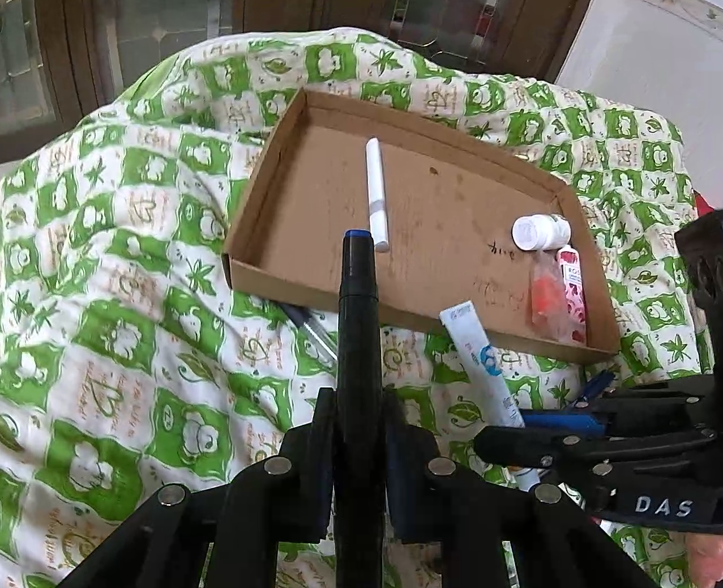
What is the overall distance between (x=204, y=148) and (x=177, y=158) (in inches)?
1.03

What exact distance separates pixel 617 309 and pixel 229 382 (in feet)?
1.02

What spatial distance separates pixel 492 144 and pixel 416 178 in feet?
0.32

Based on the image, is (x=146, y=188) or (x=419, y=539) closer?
(x=419, y=539)

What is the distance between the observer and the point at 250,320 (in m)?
0.21

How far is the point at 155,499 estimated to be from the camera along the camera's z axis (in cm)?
5.9

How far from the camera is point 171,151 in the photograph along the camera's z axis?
0.22 m

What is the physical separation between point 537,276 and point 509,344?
81mm

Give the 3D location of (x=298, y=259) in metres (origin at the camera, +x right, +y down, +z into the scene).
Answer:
(-0.042, -0.023, 0.229)

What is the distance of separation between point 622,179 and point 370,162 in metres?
0.32

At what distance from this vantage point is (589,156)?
306mm

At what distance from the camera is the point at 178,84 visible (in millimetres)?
248

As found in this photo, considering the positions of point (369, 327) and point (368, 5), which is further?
point (368, 5)

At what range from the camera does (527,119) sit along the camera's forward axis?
0.29m

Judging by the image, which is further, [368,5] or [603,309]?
[368,5]

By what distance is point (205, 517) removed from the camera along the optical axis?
60mm

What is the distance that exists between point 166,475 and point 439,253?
0.23 metres

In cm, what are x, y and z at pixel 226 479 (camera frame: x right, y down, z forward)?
(-6.8, 9.4, 14.9)

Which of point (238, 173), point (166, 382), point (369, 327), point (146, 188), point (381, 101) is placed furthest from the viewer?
point (381, 101)

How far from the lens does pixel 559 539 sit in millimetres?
48

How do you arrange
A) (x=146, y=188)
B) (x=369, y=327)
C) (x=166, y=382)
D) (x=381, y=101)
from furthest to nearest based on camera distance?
(x=381, y=101) > (x=146, y=188) > (x=166, y=382) > (x=369, y=327)

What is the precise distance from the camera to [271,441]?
0.18 metres

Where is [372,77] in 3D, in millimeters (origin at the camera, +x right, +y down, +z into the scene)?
(11, -195, 268)
